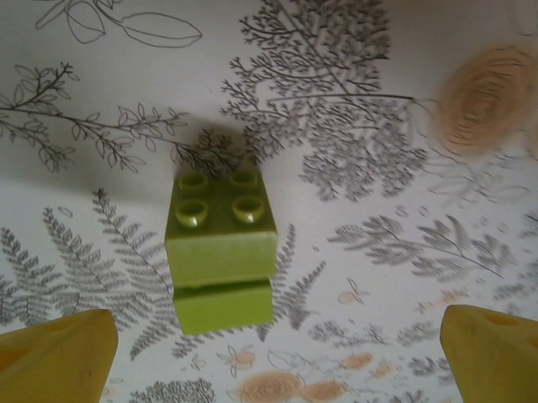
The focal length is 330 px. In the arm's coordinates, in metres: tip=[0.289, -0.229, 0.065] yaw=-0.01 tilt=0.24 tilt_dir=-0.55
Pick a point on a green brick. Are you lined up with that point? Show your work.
Green brick: pixel (210, 308)
Going straight down, the gripper lands at: (268, 286)
Error right in the picture ≈ -0.020 m
Error up in the picture ≈ -0.006 m
Picture right, in the arm's axes = (cos(yaw), sin(yaw)) = (cos(-0.01), sin(-0.01)) = (1.000, -0.010)
Picture up, in the arm's axes = (-sin(yaw), cos(yaw)) = (0.010, 1.000)
Move = error right · picture right + error up · picture up = -0.020 · (1.000, -0.010) + (-0.006) · (0.010, 1.000) = (-0.020, -0.006) m
Goal = tip + move = (0.289, -0.229) + (-0.020, -0.006) = (0.269, -0.235) m
Distance to move = √((-0.020)² + (-0.006)²) = 0.021 m
Lined up (within 0.02 m)? 0.021 ≥ 0.02, so no
